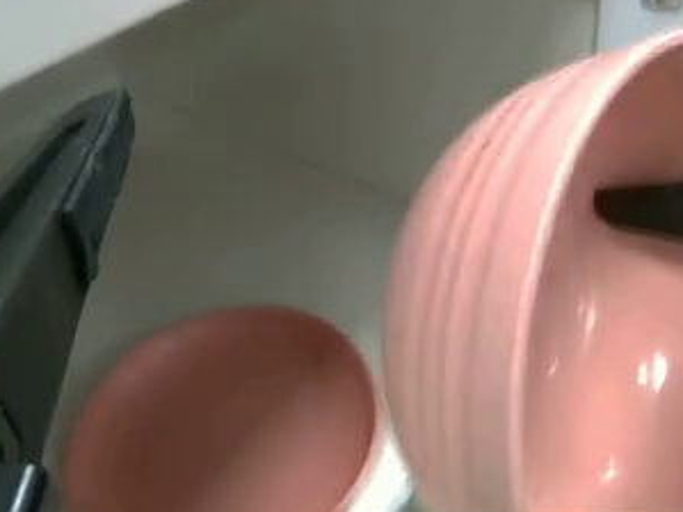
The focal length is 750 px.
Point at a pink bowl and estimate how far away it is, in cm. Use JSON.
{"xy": [222, 440], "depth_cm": 39.8}
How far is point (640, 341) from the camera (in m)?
0.23
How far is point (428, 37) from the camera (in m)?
0.43
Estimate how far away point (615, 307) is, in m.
0.23
